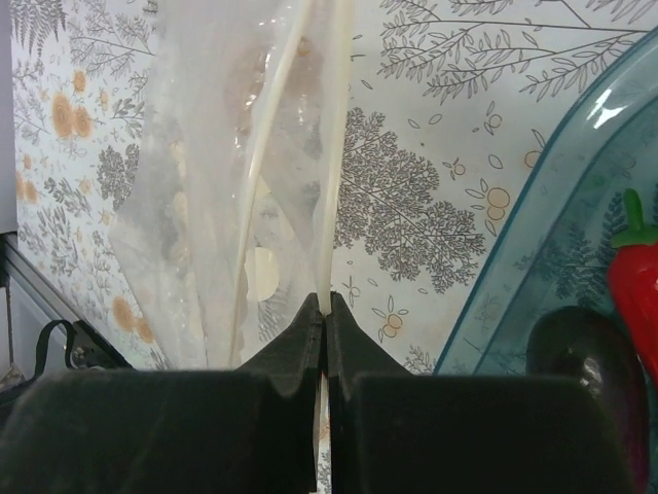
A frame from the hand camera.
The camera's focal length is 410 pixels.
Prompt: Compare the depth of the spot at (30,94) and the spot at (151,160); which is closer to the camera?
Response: The spot at (151,160).

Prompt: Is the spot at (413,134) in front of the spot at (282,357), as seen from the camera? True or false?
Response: False.

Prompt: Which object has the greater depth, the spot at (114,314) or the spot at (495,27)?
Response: The spot at (114,314).

